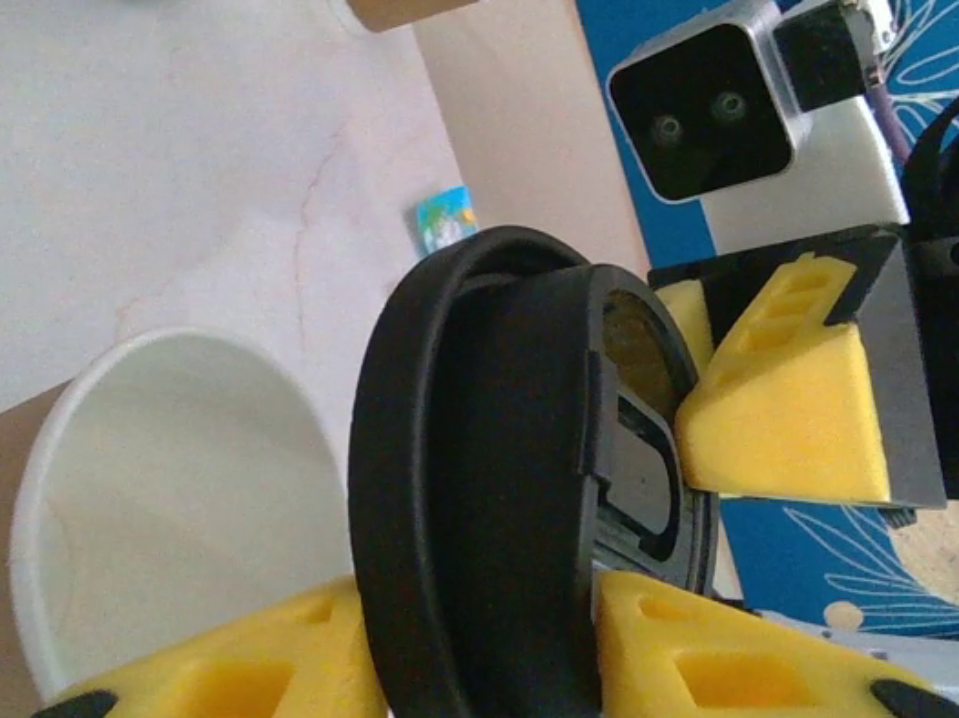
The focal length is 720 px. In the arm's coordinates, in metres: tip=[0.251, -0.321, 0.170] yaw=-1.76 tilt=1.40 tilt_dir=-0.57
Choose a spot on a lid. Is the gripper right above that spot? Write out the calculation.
Lid: pixel (478, 511)
Spot straight below the gripper: left of the picture
Offset right in the picture ~ -0.015 m (measured in the arm's xy plane; from this camera angle, the point appears right of the landing spot)
Offset up in the picture ~ 0.006 m
Picture right, in the arm's axes = (cos(yaw), sin(yaw)) = (cos(-1.76), sin(-1.76)) = (-0.188, -0.982)
Picture up, in the arm's axes = (-sin(yaw), cos(yaw)) = (0.982, -0.188)
Move = offset right * picture right + offset up * picture up = -0.015 * (-0.188, -0.982) + 0.006 * (0.982, -0.188) = (0.009, 0.014) m
Target = tip + move = (0.251, -0.321) + (0.009, 0.014) = (0.260, -0.307) m
Length of the move = sqrt(0.009**2 + 0.014**2) = 0.017 m
Lined up (within 0.02 m)? 0.017 < 0.02, so yes
